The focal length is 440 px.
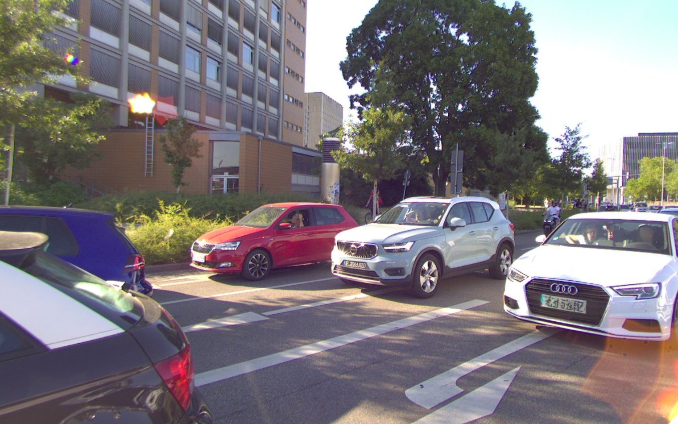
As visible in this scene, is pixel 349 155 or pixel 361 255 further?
pixel 349 155

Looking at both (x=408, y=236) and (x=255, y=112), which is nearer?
(x=408, y=236)

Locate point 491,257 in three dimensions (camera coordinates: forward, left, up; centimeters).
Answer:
(852, -291, -84)

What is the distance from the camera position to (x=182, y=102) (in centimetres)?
3911

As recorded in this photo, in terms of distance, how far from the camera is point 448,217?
8496 millimetres

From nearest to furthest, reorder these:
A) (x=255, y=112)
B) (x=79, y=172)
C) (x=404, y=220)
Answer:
(x=404, y=220) < (x=79, y=172) < (x=255, y=112)

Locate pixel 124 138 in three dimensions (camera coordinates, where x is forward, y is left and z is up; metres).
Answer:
(28.70, 14.04, 4.64)

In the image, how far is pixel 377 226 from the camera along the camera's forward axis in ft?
24.8

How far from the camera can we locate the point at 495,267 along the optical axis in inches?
349

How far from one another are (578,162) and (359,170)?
908 inches

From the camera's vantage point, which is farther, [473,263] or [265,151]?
[265,151]

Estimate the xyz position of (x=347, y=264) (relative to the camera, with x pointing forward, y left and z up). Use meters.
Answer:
(7.22, -0.14, -0.82)

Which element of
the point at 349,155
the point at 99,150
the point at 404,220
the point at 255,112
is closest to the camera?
the point at 404,220

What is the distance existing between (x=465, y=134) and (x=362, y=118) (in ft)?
59.2

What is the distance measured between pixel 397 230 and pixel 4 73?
24.7ft

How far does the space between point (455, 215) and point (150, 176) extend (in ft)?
80.7

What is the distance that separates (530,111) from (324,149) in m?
19.1

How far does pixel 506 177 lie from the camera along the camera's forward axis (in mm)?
23623

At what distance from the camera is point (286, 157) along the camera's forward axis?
32129mm

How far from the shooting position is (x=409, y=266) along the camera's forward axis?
22.5 feet

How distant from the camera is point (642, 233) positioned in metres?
6.32

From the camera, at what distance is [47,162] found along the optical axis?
25.5 metres

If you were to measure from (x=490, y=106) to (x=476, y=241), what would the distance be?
2920cm
